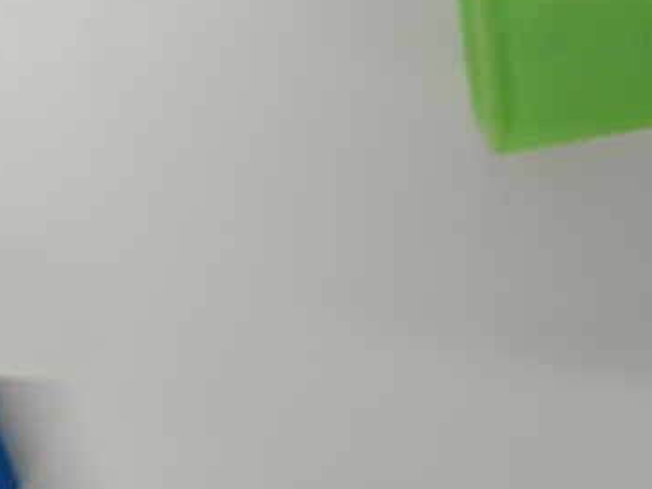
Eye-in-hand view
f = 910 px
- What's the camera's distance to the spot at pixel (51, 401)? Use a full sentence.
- The range from the camera to the spot at pixel (51, 401) is 367 millimeters.
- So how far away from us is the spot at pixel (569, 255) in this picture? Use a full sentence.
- From the lens, the spot at pixel (569, 255) is about 336 millimeters away.
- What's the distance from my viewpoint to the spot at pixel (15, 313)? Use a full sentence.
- The z-distance from the camera to the spot at pixel (15, 313) is 354 millimeters.
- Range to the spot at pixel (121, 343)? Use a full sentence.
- Measured from the camera, the spot at pixel (121, 343) is 357 millimeters away.
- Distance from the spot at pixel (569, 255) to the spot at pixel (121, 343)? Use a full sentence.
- The 3D distance between the spot at pixel (121, 343) and the spot at pixel (569, 255) comes to 173 millimeters.
